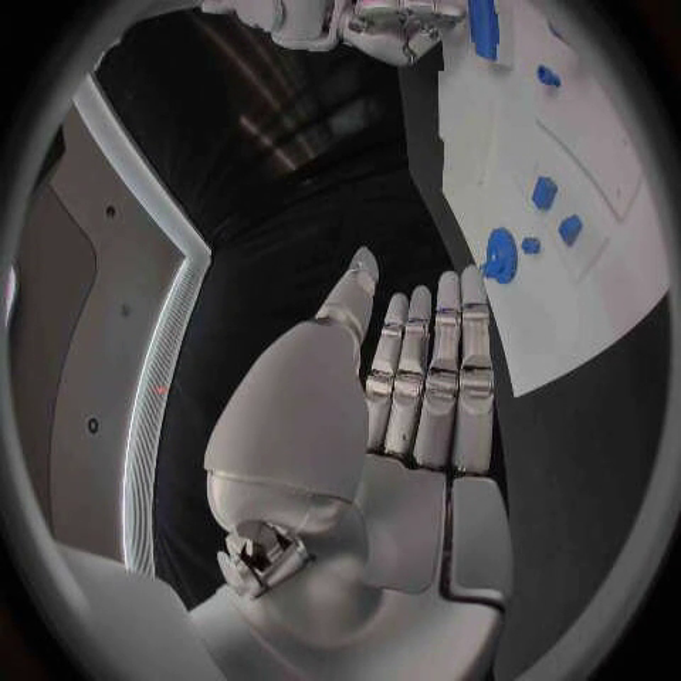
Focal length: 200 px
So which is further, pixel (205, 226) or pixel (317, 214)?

pixel (205, 226)

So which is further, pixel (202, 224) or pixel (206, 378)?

pixel (202, 224)

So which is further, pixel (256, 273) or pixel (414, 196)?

pixel (256, 273)

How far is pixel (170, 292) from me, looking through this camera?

117.5 cm

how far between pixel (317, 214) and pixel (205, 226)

113.7 cm

